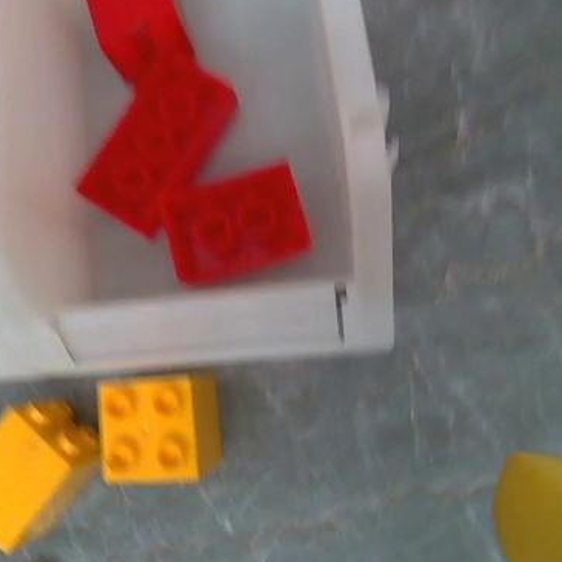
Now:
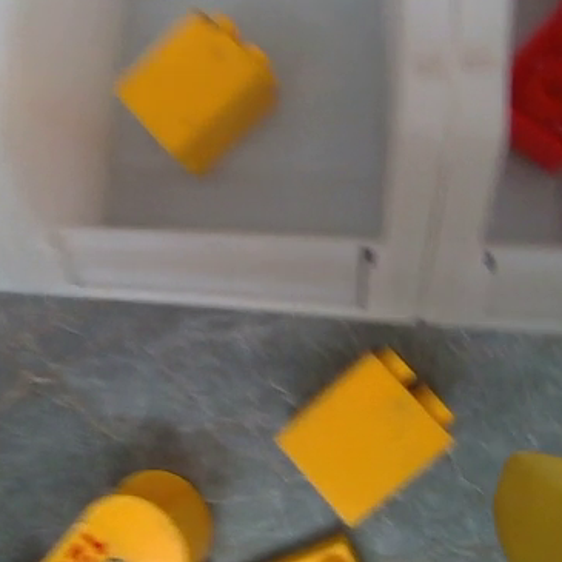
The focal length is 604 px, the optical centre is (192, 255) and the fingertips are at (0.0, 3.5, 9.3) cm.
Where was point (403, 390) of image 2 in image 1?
[34, 434]
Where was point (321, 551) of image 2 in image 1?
out of view
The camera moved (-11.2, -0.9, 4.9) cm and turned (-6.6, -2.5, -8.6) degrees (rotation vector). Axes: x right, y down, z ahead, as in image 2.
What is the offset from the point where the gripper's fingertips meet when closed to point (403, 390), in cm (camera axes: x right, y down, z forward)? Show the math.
Match in image 1: (34, 434)
Lens distortion: small
With the camera's turn undone = (34, 434) rotated by (6.6, 2.5, 8.6) degrees = (46, 337)
Disparity in x = 46 - 403 = -357 px
Pixels from centre = 46 - 192 = -146 px
Depth = (focal length · move right - pixels from centre · move ahead) / disparity = (604 · (-11.2) - (-146) · 4.9) / (-357) = (-6764.8 - (-715.4)) / (-357) = -6049.4 / (-357) = 16.9 cm
Right of the camera = (x - centre x) · depth / focal length = (403 - 192) · 16.9 / 604 = 5.9 cm
Down from the camera = (y - centre y) · depth / focal length = (390 - 255) · 16.9 / 604 = 3.8 cm
Offset = (right, down, depth) - fingertips = (5.9, 3.8, 16.9) - (0.0, 3.5, 9.3) = (5.9, 0.3, 7.6) cm
Between the fingers? no
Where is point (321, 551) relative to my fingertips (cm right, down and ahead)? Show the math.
Match in image 1: out of view, so can't triangulate
Depth ≈ 19.2 cm
Right of the camera = (x - centre x) · depth / focal length = (321 - 192) · 19.2 / 604 = 4.1 cm
Down from the camera = (y - centre y) · depth / focal length = (551 - 255) · 19.2 / 604 = 9.4 cm
Offset = (right, down, depth) - fingertips = (4.1, 9.4, 19.2) - (0.0, 3.5, 9.3) = (4.1, 5.9, 9.9) cm
Between the fingers? no
